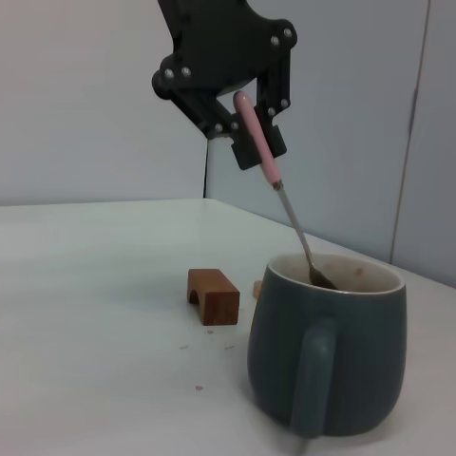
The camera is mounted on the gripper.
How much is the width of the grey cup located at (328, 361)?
Maybe 8.9 centimeters.
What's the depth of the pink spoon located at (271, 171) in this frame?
Roughly 36.5 centimeters from the viewpoint.
